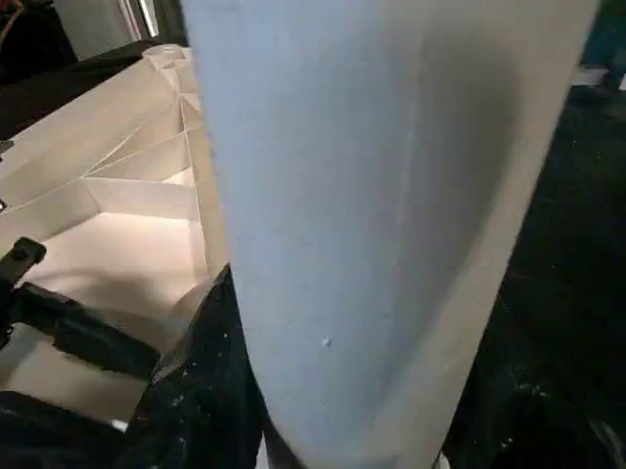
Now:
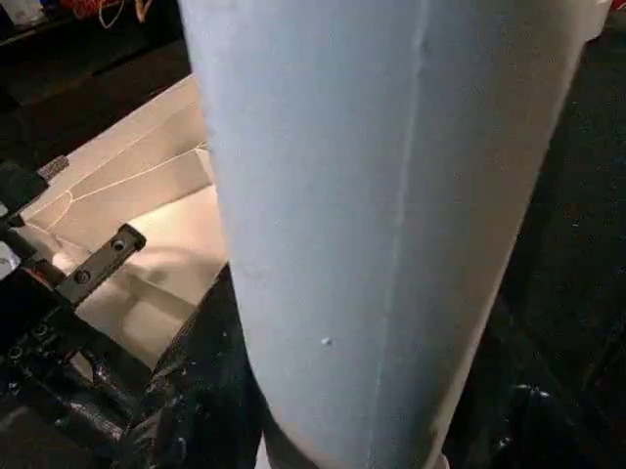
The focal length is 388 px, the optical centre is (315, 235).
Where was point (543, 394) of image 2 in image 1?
on the gripper
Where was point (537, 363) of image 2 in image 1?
on the gripper
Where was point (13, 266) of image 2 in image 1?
out of view
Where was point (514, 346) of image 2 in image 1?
on the gripper
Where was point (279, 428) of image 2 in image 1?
on the gripper
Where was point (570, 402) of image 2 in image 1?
on the gripper
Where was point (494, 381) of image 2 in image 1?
on the gripper
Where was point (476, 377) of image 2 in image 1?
on the gripper
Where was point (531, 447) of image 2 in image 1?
on the gripper
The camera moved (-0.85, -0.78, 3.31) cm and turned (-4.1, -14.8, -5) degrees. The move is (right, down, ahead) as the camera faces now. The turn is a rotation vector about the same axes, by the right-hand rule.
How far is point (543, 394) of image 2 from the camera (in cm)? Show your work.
Same point in image 1: it moves with the camera, so can't triangulate
Depth ≈ 6.2 cm
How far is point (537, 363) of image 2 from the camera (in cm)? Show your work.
Same point in image 1: it moves with the camera, so can't triangulate
Depth ≈ 6.6 cm
